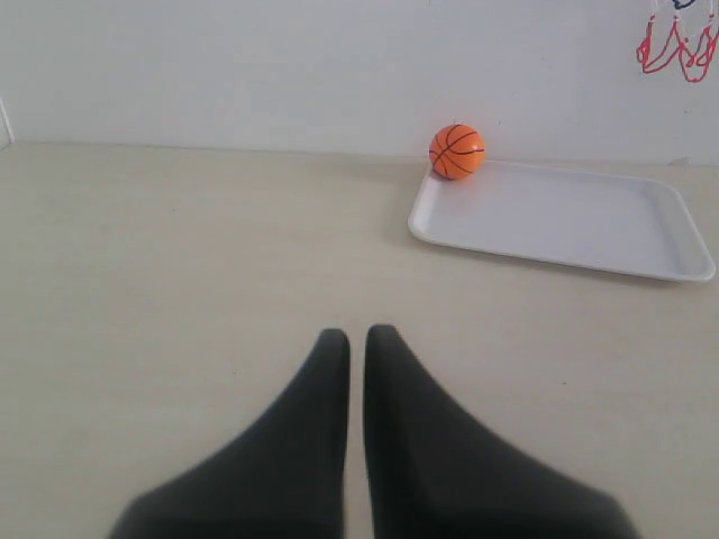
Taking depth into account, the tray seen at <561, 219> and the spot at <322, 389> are 511 millimeters apart.
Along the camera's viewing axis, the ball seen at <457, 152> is 596 millimeters out.
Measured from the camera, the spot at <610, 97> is 624 millimeters away.
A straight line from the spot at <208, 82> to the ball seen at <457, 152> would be 295 millimeters long.
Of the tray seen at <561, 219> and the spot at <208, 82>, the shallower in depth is the tray seen at <561, 219>.
